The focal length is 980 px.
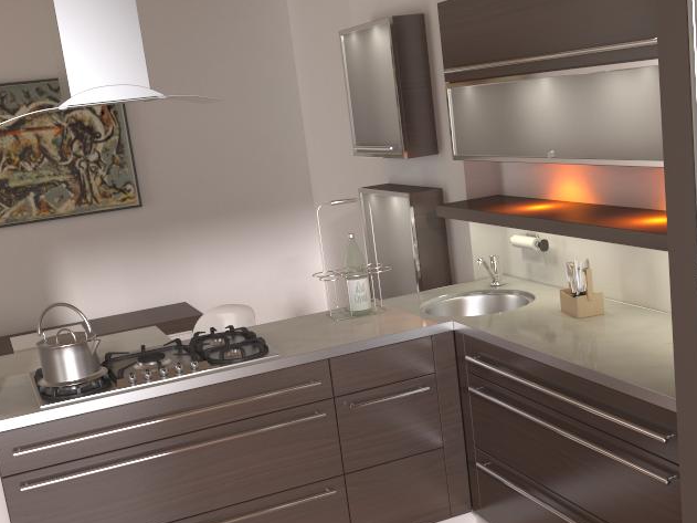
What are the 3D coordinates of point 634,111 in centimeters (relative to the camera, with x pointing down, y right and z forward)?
(-43, 82, 279)

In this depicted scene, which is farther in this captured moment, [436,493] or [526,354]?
[436,493]

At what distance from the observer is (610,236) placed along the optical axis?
3.00 m

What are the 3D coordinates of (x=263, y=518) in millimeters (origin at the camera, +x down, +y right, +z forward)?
(885, -294, 3361)

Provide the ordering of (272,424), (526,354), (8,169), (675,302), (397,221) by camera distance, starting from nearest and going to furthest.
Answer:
(675,302) < (526,354) < (272,424) < (397,221) < (8,169)

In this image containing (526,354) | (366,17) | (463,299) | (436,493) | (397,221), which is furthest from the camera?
(366,17)

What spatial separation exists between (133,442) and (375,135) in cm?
199

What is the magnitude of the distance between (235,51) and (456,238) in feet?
8.30

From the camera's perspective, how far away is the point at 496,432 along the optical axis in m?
3.38

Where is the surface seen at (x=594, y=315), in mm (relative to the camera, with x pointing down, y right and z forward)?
(188, 857, 3364)

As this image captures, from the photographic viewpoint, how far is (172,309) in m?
6.03

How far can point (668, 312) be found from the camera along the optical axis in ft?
10.7

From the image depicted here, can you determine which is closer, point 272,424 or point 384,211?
point 272,424

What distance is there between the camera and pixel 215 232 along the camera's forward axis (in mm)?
6286

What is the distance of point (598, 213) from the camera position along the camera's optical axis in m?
3.30

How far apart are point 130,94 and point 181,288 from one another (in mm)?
3146

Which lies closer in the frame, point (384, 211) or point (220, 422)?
point (220, 422)

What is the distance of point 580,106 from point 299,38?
3.45 metres

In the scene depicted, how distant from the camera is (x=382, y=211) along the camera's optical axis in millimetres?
4636

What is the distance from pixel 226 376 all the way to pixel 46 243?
3.04 metres

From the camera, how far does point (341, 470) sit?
3452mm

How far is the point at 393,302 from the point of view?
400 centimetres

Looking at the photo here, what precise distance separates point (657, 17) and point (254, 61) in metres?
4.31
